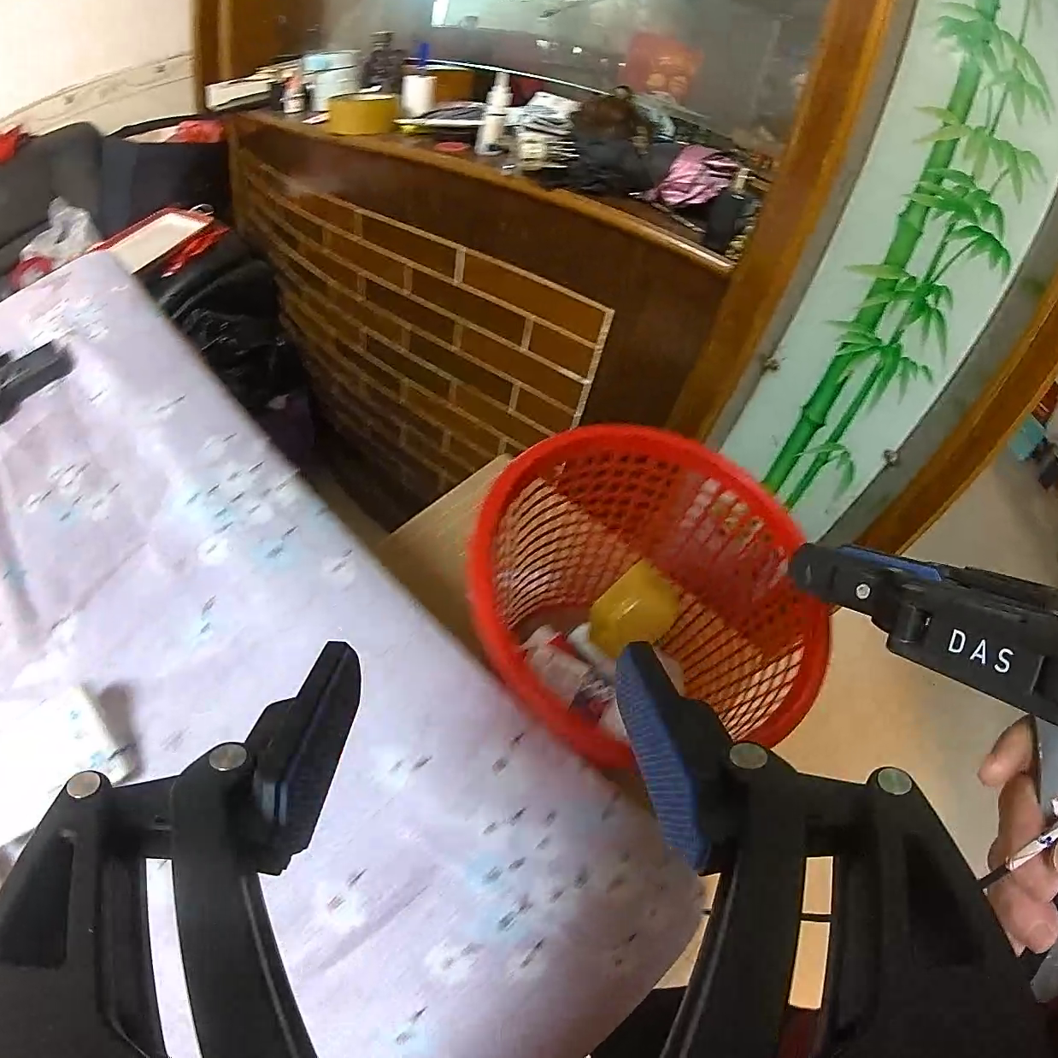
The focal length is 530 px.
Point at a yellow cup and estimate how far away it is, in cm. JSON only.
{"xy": [633, 614], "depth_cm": 34.6}
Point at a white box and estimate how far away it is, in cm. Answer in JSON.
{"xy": [91, 733], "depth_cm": 18.1}
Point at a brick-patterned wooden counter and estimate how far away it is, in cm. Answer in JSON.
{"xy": [458, 323], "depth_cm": 67.3}
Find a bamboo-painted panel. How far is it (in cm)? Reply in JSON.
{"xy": [902, 272], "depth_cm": 37.6}
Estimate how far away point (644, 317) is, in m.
0.506
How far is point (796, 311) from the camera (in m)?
0.498
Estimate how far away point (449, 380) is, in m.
0.758
